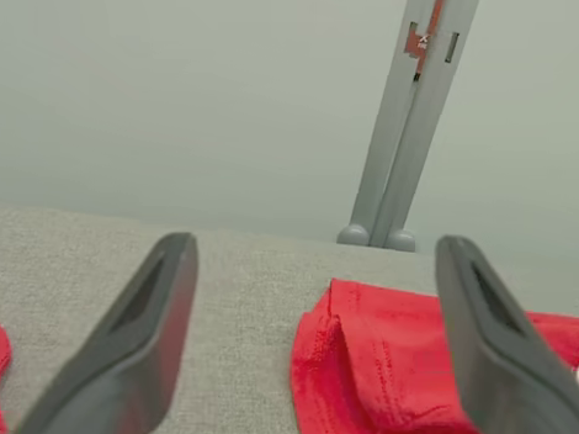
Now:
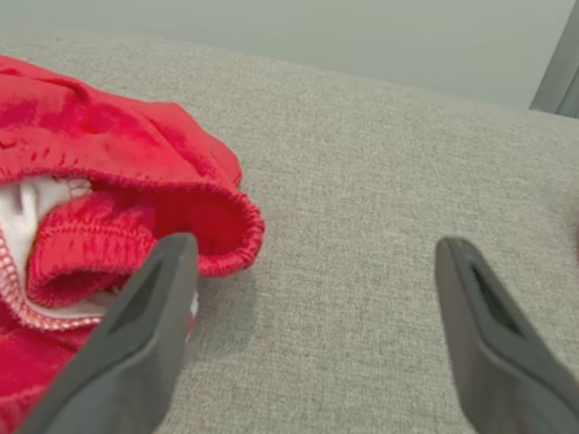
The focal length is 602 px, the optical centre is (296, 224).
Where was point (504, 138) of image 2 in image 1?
[278, 282]
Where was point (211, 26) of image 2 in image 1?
[43, 168]
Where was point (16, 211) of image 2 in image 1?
out of view
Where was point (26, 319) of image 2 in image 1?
out of view
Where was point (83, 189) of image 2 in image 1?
out of view
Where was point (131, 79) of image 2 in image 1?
out of view
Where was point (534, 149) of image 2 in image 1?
[303, 290]
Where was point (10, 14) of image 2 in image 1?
out of view
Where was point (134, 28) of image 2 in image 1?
out of view
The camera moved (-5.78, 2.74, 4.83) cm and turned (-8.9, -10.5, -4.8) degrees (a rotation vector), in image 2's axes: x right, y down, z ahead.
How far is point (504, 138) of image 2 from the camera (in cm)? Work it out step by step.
Same point in image 1: (278, 282)
Lens distortion: small
Without the rotation = (278, 282) rotated by (8.9, 10.5, 4.8) degrees = (388, 191)
Disparity in x = 388 − 504 = -116 px
Pixels from centre = 388 − 296 = 92 px
Depth = (focal length × move right − pixels from centre × move ahead) ÷ disparity = (602 × (-5.78) − 92 × 4.83) ÷ (-116) = (-3479.56 − 444.36) ÷ (-116) = -3923.92 ÷ (-116) = 33.8 cm
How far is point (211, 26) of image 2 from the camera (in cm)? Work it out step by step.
Same point in image 1: (43, 168)
Lens distortion: small
Without the rotation = (43, 168) rotated by (8.9, 10.5, 4.8) degrees = (169, 61)
Disparity in x = 169 − 211 = -42 px
Pixels from centre = 169 − 296 = -127 px
Depth = (focal length × move right − pixels from centre × move ahead) ÷ disparity = (602 × (-5.78) − (-127) × 4.83) ÷ (-42) = (-3479.56 − (-613.41)) ÷ (-42) = -2866.15 ÷ (-42) = 68.2 cm
